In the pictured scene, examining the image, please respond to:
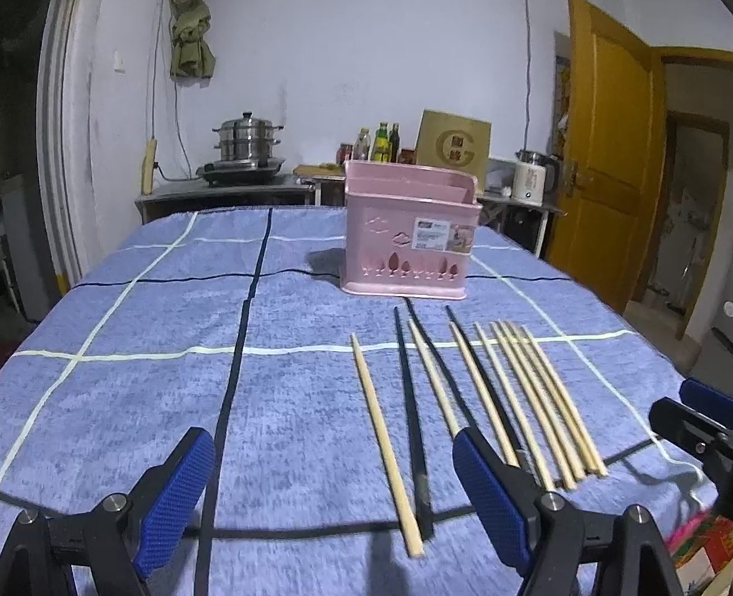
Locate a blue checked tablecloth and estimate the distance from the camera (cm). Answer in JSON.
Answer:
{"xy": [117, 394], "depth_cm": 19.3}

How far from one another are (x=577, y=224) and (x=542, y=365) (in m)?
1.558

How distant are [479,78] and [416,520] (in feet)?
6.445

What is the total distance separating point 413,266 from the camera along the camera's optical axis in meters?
0.373

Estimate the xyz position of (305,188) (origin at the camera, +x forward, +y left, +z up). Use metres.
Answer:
(1.223, 0.222, 0.414)

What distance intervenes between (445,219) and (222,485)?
0.315 meters

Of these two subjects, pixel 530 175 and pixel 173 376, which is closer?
pixel 173 376

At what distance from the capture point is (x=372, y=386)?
9.45 inches

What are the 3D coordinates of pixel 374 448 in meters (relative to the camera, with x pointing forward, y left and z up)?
(0.188, -0.006, -0.088)

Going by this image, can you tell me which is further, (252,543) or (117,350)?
(117,350)

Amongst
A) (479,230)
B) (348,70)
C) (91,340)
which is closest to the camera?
(91,340)

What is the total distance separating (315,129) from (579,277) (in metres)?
1.576

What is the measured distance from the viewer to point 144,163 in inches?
43.92

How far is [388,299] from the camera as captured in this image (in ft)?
1.179

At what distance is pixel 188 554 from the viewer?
0.357 ft

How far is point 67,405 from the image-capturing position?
17.1 cm

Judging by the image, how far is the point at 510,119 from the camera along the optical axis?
1.595 metres

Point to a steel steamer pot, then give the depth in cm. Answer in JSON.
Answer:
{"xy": [247, 141], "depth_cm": 126.5}

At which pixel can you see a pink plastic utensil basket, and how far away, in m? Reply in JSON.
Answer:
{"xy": [409, 232], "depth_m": 0.355}

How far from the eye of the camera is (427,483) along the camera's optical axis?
0.551 feet
